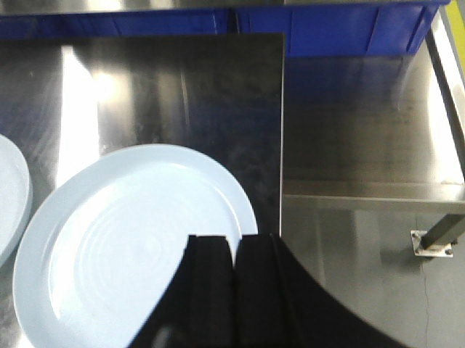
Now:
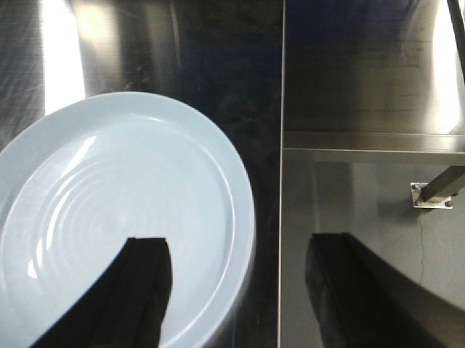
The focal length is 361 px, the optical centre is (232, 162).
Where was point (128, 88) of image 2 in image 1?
[156, 141]
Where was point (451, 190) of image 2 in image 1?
[449, 237]
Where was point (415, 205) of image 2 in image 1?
[417, 253]
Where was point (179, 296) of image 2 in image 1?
hidden
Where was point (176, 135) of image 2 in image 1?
[195, 179]
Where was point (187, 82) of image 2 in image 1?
[203, 137]
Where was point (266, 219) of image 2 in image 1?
hidden
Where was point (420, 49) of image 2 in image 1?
[411, 107]
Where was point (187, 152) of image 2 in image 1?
[203, 193]
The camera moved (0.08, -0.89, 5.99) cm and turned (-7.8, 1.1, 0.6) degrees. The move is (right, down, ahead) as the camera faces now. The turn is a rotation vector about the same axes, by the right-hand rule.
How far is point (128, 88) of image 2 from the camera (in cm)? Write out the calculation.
Match in image 1: (156, 141)
Lens distortion: small
Without the rotation = (156, 141) rotated by (7.8, -1.1, -0.6) degrees = (147, 92)
Shift in x = 147 - 128 = 19 px
Pixels from centre = 147 - 232 = -85 px
Depth = (focal length × move right - pixels from centre × move ahead) / shift = (361 × 0.08 - (-85) × 5.99) / 19 = (28.88 - (-509.15)) / 19 = 538.03 / 19 = 28.3 cm
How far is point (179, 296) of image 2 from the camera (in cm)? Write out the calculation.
Match in image 1: hidden, so can't triangulate
Depth ≈ 21.7 cm
